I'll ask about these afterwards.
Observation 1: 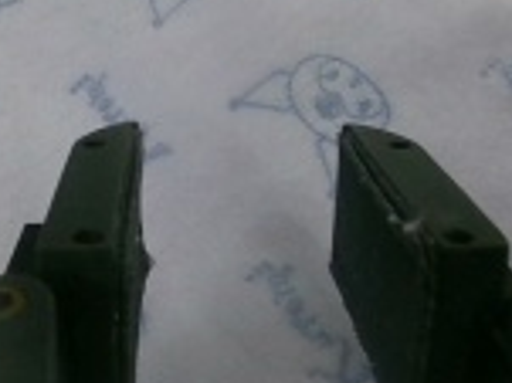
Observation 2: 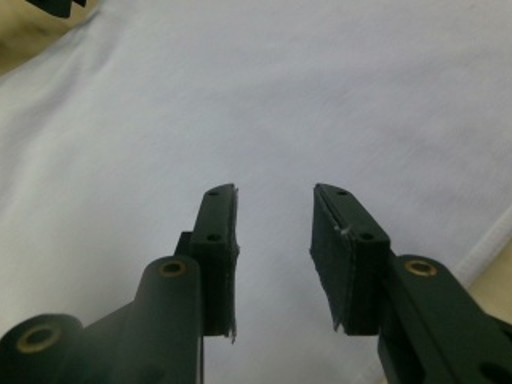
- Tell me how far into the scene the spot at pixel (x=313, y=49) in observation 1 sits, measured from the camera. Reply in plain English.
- Around 14.7cm.
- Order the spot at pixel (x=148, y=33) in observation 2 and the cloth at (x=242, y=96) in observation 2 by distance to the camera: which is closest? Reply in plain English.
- The cloth at (x=242, y=96) in observation 2 is in front.
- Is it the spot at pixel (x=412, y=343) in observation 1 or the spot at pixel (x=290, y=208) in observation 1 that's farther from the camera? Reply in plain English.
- The spot at pixel (x=290, y=208) in observation 1 is further away.
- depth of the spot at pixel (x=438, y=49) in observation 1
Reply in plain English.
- Its depth is about 14.6cm.
